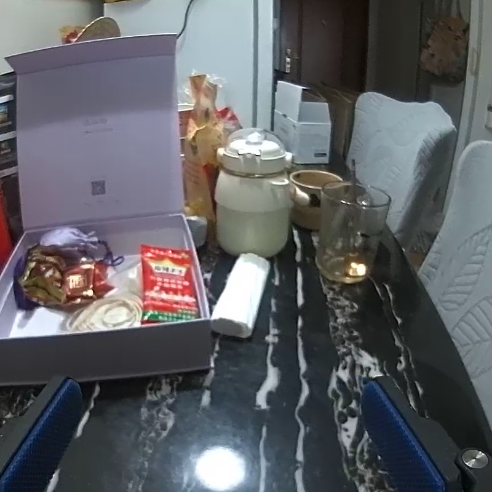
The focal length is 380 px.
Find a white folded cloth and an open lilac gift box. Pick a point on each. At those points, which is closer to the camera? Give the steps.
White folded cloth: pixel (243, 294), depth ≈ 40.5 cm
Open lilac gift box: pixel (89, 353), depth ≈ 30.8 cm
Comparison: 30.8 < 40.5
Closer: open lilac gift box
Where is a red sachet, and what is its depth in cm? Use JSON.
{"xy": [169, 282], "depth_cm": 37.9}
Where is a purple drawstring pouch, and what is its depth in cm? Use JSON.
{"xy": [67, 239], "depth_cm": 42.5}
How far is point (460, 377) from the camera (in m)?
0.318
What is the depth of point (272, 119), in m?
1.058
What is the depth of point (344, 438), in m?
0.274
